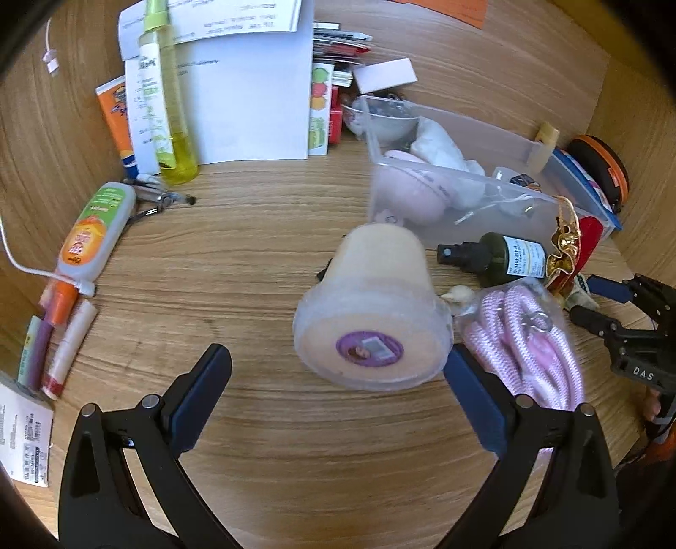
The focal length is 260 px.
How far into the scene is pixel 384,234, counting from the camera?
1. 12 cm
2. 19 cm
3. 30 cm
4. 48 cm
1.
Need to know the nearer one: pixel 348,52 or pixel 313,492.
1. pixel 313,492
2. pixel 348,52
1.
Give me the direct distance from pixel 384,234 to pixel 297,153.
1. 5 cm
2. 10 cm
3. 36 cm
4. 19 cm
4.
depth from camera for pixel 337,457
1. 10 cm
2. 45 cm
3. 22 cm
1.
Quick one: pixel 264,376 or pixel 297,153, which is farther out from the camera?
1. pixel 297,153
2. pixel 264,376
1.
